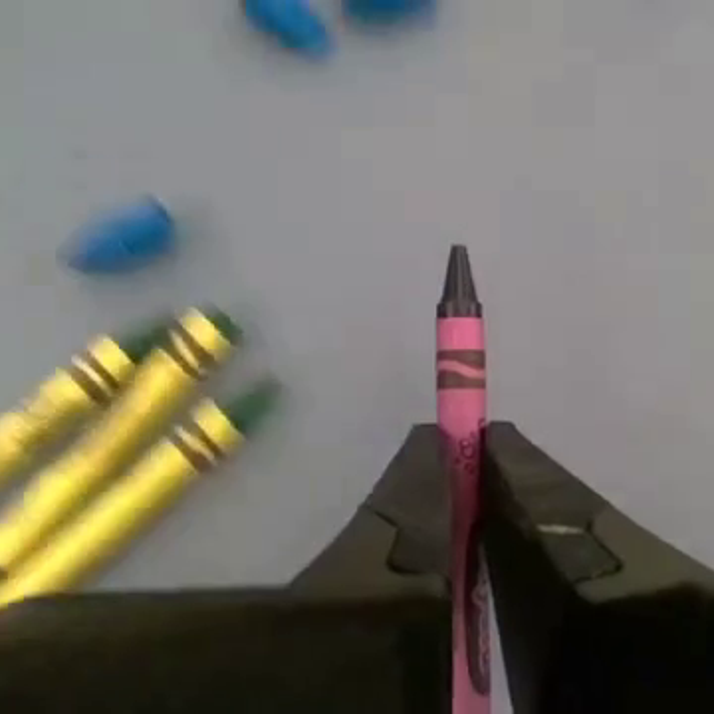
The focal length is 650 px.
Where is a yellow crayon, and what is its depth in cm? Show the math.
Location: (209, 435)
Edges: (78, 515), (112, 554)
Size in pixels = sqrt((112 - 78)^2 + (554 - 515)^2) = 52 px
True size: about 1.1 cm
Depth = focal length * true size / size in pixels = 650 * 1.1 / 52 = 13.8 cm
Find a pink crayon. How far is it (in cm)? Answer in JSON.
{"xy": [459, 314], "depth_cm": 10.5}
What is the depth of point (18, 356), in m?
0.15
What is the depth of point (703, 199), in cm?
16.1
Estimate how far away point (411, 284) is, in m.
0.15
